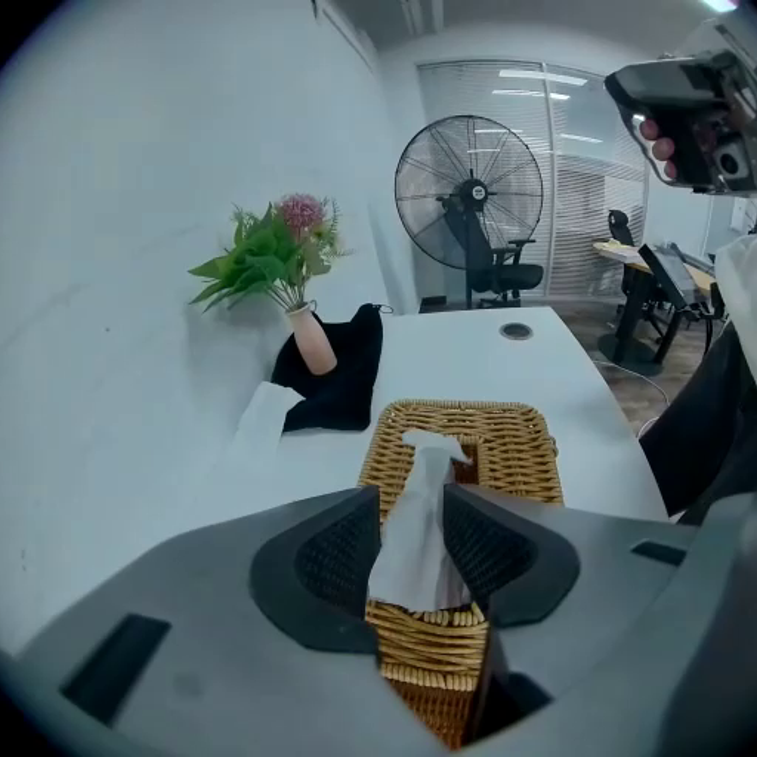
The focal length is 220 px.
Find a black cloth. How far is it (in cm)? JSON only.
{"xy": [337, 401], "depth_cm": 31.8}
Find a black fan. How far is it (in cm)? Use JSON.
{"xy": [469, 185], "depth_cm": 85.5}
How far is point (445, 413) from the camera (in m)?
0.171
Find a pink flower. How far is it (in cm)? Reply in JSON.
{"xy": [302, 212], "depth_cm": 27.1}
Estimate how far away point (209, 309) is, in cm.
27.6
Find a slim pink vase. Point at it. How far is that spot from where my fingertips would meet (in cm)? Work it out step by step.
Where the fingertips would meet: at (420, 480), depth ≈ 11.0 cm
Slim pink vase: at (311, 340), depth ≈ 37.2 cm
Forward = object depth - fingertip depth = 37.2 - 11.0 = 26.2 cm
Right of the fingertips ≈ -17.3 cm
Down from the fingertips ≈ -11.8 cm
Straight-line distance = sqrt(forward^2 + right^2 + down^2) = sqrt(26.2^2 + (-17.3)^2 + (-11.8)^2) = 33.5 cm
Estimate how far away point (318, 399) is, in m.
0.322
